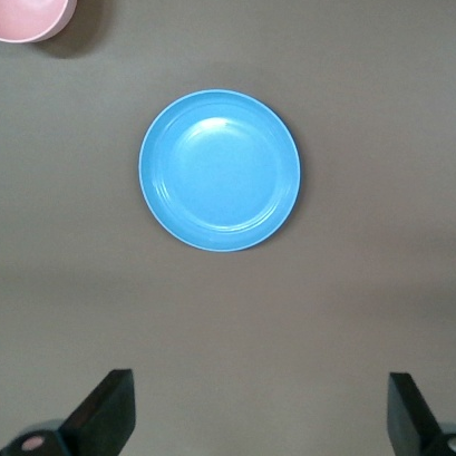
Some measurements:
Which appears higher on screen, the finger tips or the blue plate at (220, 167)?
the blue plate at (220, 167)
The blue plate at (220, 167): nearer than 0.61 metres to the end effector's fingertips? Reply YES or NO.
YES
